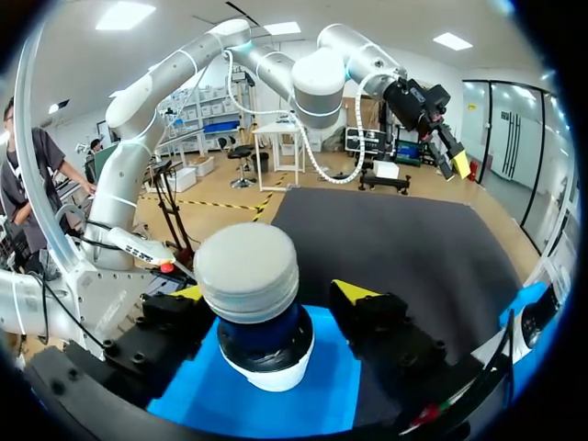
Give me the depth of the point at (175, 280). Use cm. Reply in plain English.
It's about 75 centimeters away.
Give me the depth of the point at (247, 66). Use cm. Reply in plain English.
It's about 42 centimeters away.
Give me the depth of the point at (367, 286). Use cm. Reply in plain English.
It's about 28 centimeters away.
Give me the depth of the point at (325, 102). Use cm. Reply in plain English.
It's about 31 centimeters away.
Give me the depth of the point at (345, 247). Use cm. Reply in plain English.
It's about 36 centimeters away.
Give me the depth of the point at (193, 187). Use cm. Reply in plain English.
It's about 247 centimeters away.
